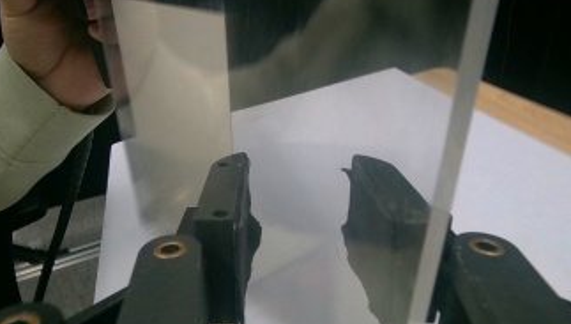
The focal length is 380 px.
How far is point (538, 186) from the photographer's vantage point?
390mm

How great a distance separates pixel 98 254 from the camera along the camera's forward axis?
1.285 metres

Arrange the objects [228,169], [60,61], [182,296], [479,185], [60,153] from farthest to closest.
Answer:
[479,185], [60,153], [60,61], [228,169], [182,296]

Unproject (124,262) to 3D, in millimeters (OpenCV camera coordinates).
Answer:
(-157, 98, 366)

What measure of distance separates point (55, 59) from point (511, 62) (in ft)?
5.435

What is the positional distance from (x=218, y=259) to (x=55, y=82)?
0.808ft

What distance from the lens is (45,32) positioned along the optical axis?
0.775ft

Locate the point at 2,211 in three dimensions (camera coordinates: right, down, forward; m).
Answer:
(-0.297, 0.052, 0.388)

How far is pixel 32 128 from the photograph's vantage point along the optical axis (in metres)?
0.286

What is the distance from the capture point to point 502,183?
40.1cm

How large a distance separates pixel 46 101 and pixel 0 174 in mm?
94

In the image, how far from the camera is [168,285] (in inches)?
2.38

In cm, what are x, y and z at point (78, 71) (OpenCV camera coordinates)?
(-14.7, -6.4, 26.4)

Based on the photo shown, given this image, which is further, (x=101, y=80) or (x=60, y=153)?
(x=60, y=153)

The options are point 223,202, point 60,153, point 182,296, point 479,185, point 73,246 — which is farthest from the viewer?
point 73,246

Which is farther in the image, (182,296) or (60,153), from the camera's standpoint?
(60,153)

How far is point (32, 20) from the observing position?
229mm

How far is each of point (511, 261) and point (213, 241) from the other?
0.182 feet

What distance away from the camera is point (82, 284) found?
1.189m

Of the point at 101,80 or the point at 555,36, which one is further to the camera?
the point at 555,36

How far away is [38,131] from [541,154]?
497mm

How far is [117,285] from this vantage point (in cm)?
34.3

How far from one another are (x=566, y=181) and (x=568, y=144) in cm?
10.5
